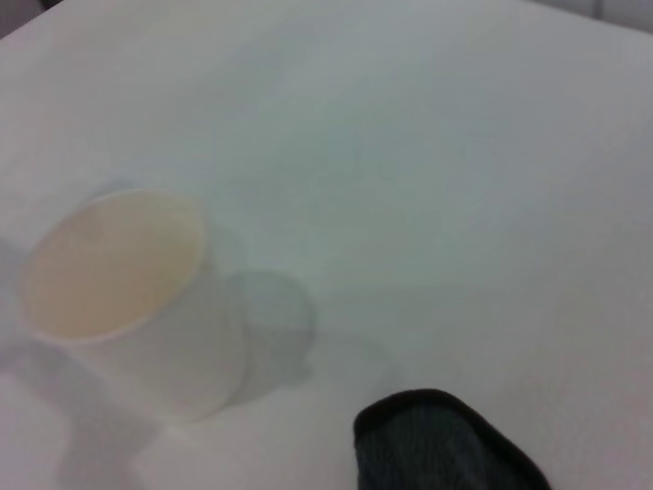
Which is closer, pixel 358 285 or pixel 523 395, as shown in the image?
pixel 523 395

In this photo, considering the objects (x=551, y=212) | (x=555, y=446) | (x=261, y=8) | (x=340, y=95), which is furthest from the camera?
(x=261, y=8)

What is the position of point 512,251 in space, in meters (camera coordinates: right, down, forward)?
(0.089, 0.003, 0.311)

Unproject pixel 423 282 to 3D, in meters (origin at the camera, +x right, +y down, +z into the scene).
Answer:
(0.047, 0.018, 0.313)

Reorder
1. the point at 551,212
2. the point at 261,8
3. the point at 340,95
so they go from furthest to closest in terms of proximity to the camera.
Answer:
1. the point at 261,8
2. the point at 340,95
3. the point at 551,212

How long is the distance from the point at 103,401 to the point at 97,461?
3.0 cm

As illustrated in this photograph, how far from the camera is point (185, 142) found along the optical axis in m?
0.430

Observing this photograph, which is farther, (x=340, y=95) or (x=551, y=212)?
(x=340, y=95)

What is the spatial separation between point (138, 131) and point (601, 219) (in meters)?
0.303

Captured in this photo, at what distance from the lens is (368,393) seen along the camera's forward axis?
0.928ft

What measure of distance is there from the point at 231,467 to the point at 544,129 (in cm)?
23.7

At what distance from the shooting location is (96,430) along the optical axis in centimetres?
30.6

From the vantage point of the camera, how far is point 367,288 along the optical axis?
31.9 centimetres

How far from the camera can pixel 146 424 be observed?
30.1cm

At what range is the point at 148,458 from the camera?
0.952 feet

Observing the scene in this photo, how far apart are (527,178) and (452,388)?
12.5 cm

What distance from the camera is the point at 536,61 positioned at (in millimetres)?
393

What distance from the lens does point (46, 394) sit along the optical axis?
32.7 cm

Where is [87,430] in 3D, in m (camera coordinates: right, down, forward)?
(-0.111, 0.086, 0.307)

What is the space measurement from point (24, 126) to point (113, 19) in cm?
13.6

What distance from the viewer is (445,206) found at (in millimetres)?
339

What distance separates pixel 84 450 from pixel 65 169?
0.699ft

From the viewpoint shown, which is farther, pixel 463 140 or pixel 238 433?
pixel 463 140
